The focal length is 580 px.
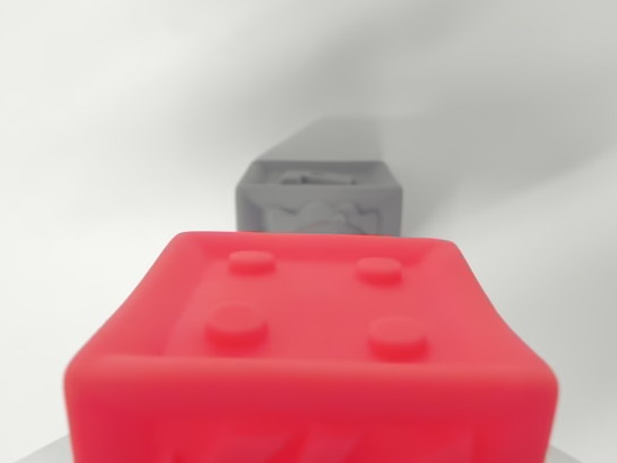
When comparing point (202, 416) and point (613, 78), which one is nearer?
point (202, 416)

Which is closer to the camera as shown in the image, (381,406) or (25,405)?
(381,406)

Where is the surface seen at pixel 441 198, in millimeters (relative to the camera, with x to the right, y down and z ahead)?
(55, -14, 239)

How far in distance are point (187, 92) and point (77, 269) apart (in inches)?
3.57

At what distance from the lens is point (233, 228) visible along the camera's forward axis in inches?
9.62

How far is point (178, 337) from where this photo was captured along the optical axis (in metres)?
0.073

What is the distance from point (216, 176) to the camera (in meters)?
0.238

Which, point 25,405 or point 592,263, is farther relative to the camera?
point 25,405

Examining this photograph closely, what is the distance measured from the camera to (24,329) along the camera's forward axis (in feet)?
0.851

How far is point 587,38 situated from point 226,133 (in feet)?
0.470

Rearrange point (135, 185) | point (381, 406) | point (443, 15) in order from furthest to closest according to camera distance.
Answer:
1. point (135, 185)
2. point (443, 15)
3. point (381, 406)

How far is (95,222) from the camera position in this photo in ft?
0.803

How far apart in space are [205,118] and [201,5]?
0.136 feet

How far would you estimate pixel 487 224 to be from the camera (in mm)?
242

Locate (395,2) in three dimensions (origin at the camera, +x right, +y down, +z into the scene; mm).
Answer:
(33, -85, 218)

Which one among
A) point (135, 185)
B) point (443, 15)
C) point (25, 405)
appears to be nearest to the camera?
point (443, 15)

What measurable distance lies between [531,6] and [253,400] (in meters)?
0.204

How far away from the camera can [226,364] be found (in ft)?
0.217

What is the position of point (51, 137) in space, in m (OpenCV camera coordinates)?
(-0.102, -0.037, 0.235)

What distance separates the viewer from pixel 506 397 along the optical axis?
67 mm

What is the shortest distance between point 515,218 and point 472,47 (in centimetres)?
7.2

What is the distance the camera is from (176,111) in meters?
0.231

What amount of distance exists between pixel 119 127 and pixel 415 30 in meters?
0.121
